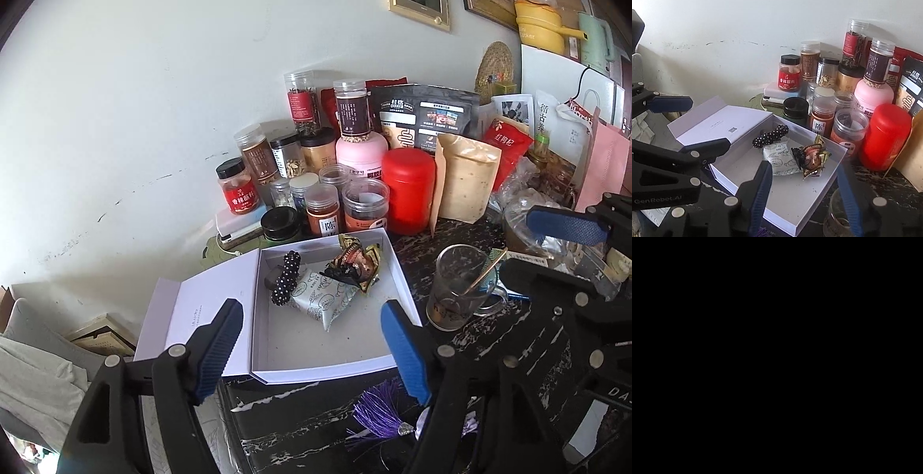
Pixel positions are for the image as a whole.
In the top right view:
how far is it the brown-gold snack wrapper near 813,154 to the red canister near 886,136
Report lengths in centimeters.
16.6 centimeters
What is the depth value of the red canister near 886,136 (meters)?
0.343 meters
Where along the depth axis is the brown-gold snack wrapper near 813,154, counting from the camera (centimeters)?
38.1 centimeters
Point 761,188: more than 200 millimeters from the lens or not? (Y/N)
N
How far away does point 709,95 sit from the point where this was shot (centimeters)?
79.8 centimeters
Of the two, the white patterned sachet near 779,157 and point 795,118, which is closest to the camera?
the white patterned sachet near 779,157
